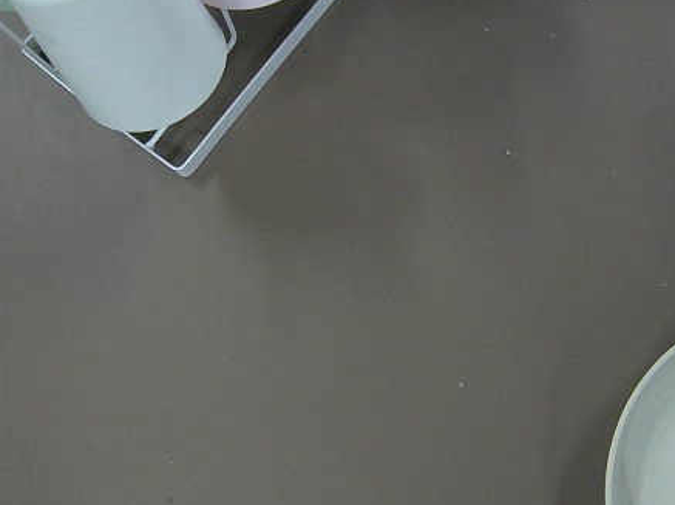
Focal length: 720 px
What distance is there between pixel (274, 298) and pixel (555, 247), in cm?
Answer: approximately 16.0 centimetres
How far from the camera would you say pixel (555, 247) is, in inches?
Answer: approximately 15.5 inches
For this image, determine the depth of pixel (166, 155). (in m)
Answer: approximately 0.433 metres
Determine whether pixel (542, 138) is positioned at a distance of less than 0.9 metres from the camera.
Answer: yep
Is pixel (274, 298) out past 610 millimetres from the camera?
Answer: nope
